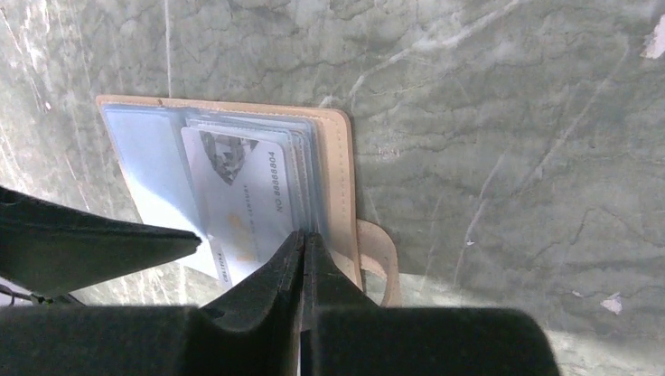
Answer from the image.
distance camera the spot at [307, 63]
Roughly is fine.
0.13 meters.

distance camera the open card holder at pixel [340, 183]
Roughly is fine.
0.14 meters.

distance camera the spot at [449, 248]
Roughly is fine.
0.13 meters.

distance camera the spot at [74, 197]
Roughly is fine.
0.32 meters.

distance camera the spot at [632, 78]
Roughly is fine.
0.08 meters.

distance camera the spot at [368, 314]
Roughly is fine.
0.03 meters.

